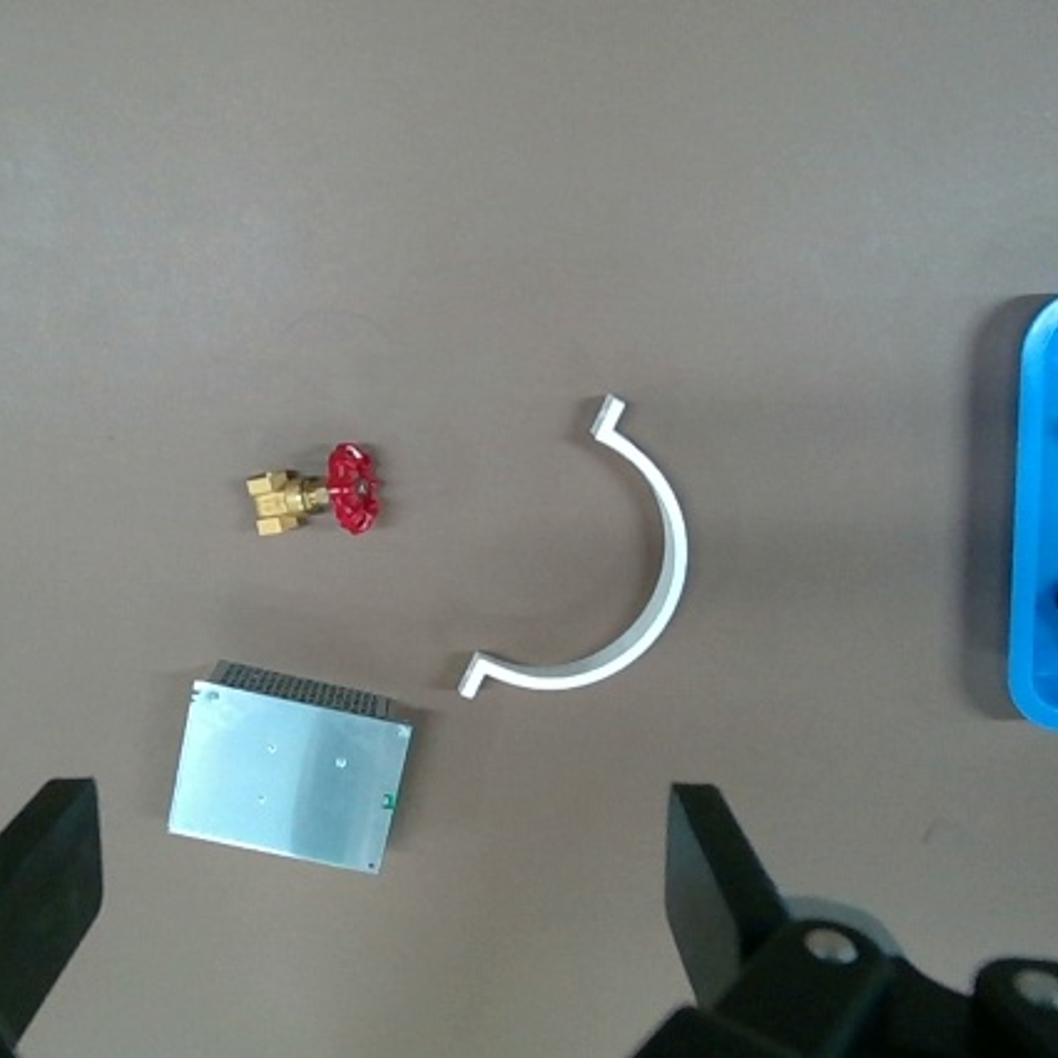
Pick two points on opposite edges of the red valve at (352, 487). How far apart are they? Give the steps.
Physical size ≈ 4.9 cm
Edges: (352, 444), (352, 531)
Size in pixels = 531 − 444 = 87 px
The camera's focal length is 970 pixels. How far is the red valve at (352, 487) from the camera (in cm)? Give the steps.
Distance = focal length × physical size ÷ size in pixels = 970 × 4.9 ÷ 87 = 54.6 cm
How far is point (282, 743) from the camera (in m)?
0.56
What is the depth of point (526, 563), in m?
0.59
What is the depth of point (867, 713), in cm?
60.6
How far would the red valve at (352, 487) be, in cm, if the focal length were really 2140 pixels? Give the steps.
Distance = focal length × physical size ÷ size in pixels = 2140 × 4.9 ÷ 87 = 120.5 cm
